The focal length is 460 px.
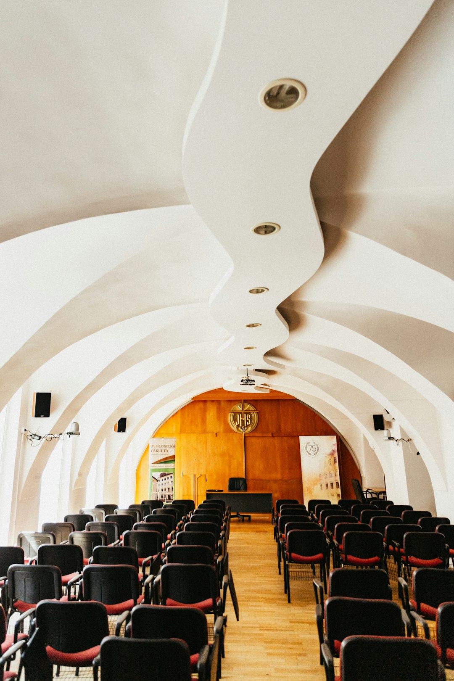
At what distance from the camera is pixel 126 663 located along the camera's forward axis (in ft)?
9.48

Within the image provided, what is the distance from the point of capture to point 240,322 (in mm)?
8102

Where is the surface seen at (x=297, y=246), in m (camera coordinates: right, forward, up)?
(0.76, 4.88, 1.01)

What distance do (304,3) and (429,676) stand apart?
378 centimetres

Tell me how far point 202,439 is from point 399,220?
16856 millimetres

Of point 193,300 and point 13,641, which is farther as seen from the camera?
point 193,300

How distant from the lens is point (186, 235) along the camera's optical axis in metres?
5.38

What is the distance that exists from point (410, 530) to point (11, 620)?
671cm

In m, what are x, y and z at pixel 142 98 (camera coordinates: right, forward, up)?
(-0.60, 3.22, 1.71)

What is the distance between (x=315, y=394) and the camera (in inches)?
663

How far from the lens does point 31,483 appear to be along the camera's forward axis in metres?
9.61

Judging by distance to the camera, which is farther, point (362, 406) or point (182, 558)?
point (362, 406)

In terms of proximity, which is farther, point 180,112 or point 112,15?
point 180,112

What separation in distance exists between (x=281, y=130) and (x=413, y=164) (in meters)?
1.54

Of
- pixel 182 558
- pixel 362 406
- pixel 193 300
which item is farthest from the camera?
pixel 362 406

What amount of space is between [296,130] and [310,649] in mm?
5757

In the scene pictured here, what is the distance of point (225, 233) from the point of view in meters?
4.57

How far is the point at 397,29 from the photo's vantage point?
234 centimetres

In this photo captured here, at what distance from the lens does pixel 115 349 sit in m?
9.56

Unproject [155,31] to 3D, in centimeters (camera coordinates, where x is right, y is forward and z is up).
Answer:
(-43, 273, 185)

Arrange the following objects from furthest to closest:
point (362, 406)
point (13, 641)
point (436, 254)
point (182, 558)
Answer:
point (362, 406) → point (182, 558) → point (436, 254) → point (13, 641)

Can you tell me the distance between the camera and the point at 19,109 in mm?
3225

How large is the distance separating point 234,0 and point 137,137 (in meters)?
1.62
